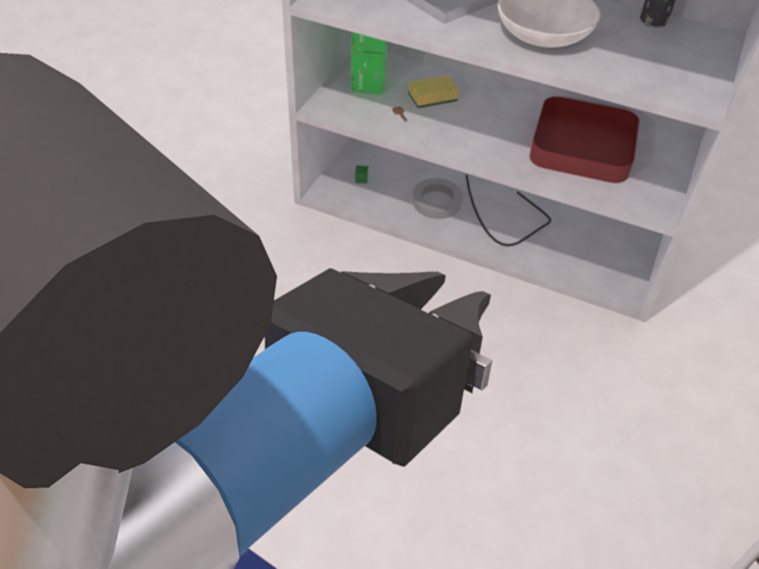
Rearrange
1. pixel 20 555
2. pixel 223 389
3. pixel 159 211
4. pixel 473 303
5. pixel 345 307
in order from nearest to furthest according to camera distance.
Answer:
1. pixel 159 211
2. pixel 20 555
3. pixel 223 389
4. pixel 345 307
5. pixel 473 303

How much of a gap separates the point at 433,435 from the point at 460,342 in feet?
0.14

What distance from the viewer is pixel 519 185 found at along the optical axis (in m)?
1.50

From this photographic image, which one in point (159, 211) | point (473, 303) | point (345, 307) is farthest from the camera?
point (473, 303)

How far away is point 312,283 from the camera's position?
341 millimetres

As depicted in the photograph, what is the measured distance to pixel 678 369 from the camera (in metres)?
1.53

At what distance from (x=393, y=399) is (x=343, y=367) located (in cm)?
2.3

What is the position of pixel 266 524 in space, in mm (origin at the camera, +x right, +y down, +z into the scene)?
(-38, 81, 260)

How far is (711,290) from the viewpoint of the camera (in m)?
1.68

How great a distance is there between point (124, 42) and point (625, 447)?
5.820 feet

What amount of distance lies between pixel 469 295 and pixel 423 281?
24mm

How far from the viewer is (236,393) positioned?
0.880 feet

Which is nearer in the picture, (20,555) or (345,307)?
(20,555)

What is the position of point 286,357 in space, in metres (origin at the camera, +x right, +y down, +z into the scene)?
(-0.034, 0.027, 0.288)

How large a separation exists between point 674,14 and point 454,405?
1.38 m

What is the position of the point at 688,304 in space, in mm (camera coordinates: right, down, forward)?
(655, 43, 1645)

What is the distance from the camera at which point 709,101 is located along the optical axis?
1.28 m

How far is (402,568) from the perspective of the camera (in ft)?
4.07

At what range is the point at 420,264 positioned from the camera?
1697 millimetres

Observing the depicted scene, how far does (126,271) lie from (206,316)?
1.23 inches

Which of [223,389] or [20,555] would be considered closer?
[20,555]

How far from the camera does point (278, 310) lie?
0.32m
